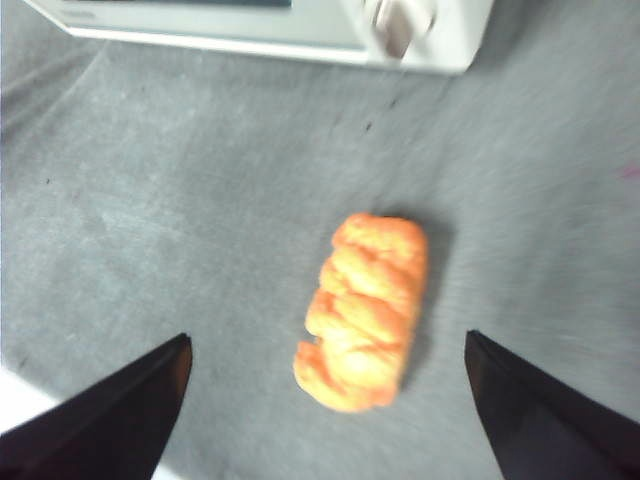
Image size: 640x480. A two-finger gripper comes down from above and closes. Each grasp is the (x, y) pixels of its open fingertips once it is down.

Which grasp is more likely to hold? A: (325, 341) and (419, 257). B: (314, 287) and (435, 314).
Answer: B

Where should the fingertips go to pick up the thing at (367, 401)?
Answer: [[308, 296], [438, 321]]

